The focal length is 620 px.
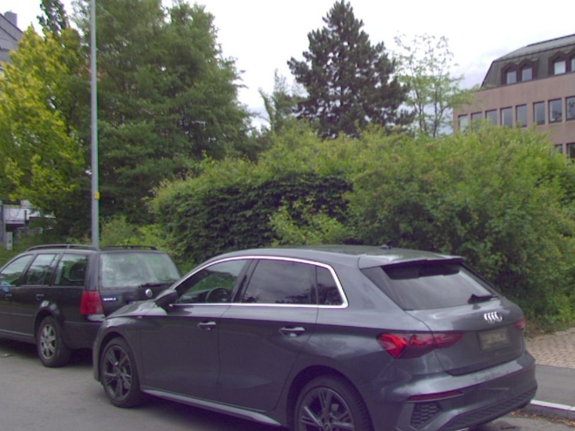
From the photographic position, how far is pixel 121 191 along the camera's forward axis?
20294mm

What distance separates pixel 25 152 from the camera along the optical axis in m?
22.2

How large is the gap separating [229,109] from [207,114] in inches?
30.7

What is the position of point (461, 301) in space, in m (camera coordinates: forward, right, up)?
(3.83, 1.10, -0.53)

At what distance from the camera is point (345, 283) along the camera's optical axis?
3929 mm

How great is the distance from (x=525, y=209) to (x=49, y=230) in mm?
20795

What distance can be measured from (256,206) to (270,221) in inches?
15.1

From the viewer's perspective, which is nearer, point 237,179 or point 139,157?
point 237,179

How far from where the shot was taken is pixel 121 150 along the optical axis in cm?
2290

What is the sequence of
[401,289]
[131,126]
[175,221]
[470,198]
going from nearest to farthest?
1. [401,289]
2. [470,198]
3. [175,221]
4. [131,126]

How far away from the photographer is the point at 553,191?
328 inches

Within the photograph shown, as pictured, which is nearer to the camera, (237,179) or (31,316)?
(31,316)

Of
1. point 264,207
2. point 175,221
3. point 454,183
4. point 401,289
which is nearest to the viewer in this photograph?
point 401,289

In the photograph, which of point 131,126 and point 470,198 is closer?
point 470,198

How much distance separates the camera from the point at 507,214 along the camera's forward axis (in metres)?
8.23

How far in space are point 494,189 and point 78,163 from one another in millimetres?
15614

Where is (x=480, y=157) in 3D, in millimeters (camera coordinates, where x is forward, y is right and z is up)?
(9112, 2911, 844)

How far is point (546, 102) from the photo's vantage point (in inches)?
1929

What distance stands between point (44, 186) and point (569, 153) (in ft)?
52.5

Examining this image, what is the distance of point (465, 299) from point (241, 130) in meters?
20.8

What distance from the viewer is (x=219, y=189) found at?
12.1 metres

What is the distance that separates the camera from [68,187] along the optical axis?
75.1 feet

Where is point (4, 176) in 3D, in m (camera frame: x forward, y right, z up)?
(23.27, -10.26, 1.37)
